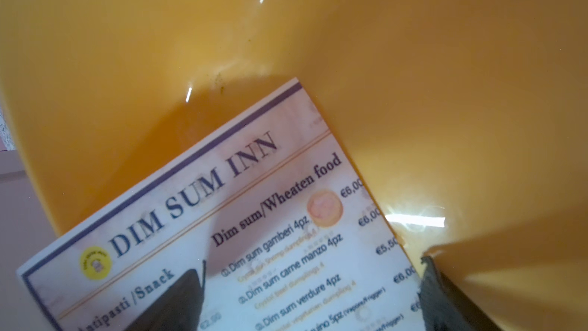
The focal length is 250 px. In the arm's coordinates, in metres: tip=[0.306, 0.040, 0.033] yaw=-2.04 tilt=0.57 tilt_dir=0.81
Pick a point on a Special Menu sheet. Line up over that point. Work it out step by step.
Special Menu sheet: at (262, 205)
Where the gripper would land: (316, 277)
Error right in the image ≈ -0.023 m
Error up in the image ≈ 0.024 m
Image right, in the arm's axes = (cos(yaw), sin(yaw)) = (cos(-2.04), sin(-2.04)) = (-0.452, -0.892)
Image up, in the arm's axes = (-sin(yaw), cos(yaw)) = (0.892, -0.452)
Move = error right × image right + error up × image up = -0.023 × (-0.452, -0.892) + 0.024 × (0.892, -0.452) = (0.032, 0.010) m
Goal = tip + move = (0.306, 0.040) + (0.032, 0.010) = (0.338, 0.050) m
Length of the move = √(0.032² + 0.010²) = 0.034 m
Lined up before moving (within 0.02 m)? 0.034 ≥ 0.02, so no
